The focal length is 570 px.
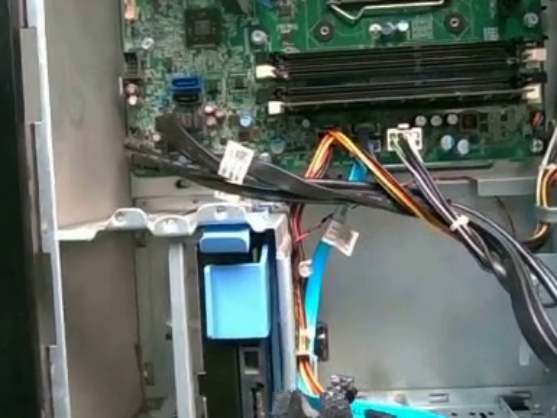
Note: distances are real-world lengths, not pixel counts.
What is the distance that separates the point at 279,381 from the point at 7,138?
0.13 meters

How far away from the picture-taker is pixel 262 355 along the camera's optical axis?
20.7 centimetres

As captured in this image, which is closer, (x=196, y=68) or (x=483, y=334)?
(x=196, y=68)

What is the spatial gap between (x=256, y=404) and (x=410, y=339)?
6.92 inches

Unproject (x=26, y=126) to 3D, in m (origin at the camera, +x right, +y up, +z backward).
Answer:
(-0.084, 0.027, -0.188)

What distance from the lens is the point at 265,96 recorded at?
0.33 metres

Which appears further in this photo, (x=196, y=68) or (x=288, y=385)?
(x=196, y=68)

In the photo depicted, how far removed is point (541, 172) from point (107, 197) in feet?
0.78

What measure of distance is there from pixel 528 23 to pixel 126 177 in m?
0.25

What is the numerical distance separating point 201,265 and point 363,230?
6.73 inches

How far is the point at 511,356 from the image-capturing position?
1.169 feet

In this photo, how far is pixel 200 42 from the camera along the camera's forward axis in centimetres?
33.2

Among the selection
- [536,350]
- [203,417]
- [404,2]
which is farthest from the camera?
[404,2]

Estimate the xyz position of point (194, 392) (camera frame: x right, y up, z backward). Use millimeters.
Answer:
(-31, -67, -212)

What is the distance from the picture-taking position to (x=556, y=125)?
319 mm

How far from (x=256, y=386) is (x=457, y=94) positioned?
0.19 meters

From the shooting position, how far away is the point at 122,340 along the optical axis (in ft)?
1.06

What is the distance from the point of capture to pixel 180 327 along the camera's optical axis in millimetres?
205

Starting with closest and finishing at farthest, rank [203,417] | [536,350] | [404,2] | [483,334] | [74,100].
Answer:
[203,417]
[536,350]
[74,100]
[404,2]
[483,334]

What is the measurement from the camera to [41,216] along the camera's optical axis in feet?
0.63

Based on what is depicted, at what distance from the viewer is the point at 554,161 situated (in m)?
0.33

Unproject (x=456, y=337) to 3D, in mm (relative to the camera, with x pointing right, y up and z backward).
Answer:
(110, -80, -357)

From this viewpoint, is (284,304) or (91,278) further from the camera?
(91,278)
